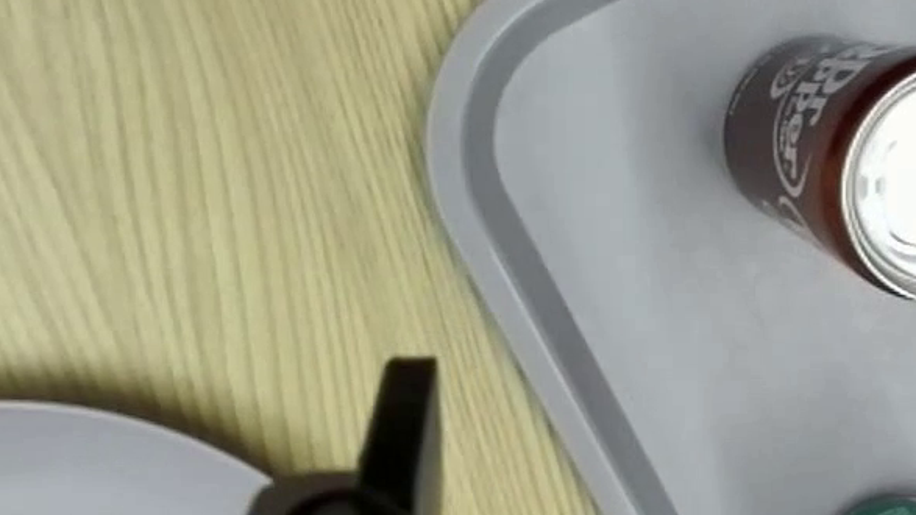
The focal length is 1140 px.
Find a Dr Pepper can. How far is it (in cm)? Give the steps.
Pixel: (901, 145)
Edges: (891, 292), (914, 46)
Size in the image = sqrt((914 - 891)^2 + (292 - 46)^2) = 247 px
True size: about 5.3 cm
Distance = focal length * true size / size in the image = 1140 * 5.3 / 247 = 24.5 cm
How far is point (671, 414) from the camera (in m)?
0.363
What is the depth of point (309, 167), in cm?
34.2
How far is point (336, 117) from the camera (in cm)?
33.9
